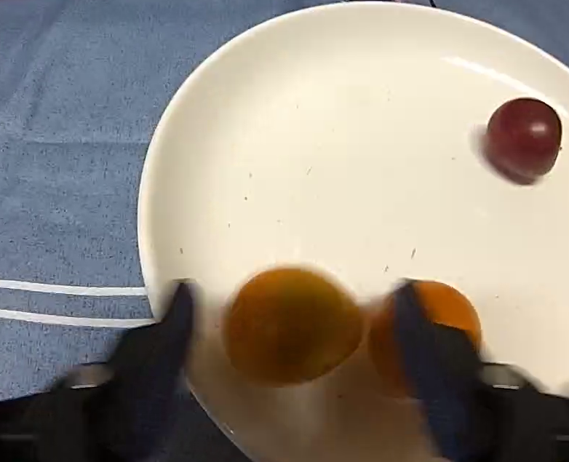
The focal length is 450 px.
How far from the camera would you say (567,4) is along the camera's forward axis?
12.53 inches

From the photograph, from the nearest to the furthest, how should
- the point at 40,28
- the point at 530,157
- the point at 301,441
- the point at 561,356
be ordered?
the point at 301,441
the point at 561,356
the point at 530,157
the point at 40,28

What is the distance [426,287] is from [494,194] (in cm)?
8.5

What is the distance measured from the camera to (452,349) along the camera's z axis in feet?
0.296

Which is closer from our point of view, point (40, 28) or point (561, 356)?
point (561, 356)

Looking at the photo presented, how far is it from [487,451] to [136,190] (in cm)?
17.2

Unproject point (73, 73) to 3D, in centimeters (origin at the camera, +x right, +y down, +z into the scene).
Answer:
(-12.1, -8.6, 22.2)

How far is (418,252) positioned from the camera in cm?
18.0

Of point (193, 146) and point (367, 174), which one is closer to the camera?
point (193, 146)

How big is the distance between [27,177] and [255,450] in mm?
162

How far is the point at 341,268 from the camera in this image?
0.174 meters

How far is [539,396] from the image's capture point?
0.072m

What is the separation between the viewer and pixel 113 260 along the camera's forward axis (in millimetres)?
174

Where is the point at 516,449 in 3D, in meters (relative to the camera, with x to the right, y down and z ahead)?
(0.037, 0.037, 0.060)

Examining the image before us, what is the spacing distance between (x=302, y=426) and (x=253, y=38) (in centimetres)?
16.7

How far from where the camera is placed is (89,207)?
185mm

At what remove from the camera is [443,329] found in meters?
0.097

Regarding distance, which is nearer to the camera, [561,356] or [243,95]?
[561,356]

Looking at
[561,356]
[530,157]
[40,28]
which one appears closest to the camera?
[561,356]

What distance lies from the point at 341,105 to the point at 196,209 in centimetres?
9.3

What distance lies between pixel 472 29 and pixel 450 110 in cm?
5.6

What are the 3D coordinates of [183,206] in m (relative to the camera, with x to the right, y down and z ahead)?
(-0.037, -0.009, 0.163)

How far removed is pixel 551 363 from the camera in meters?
0.158
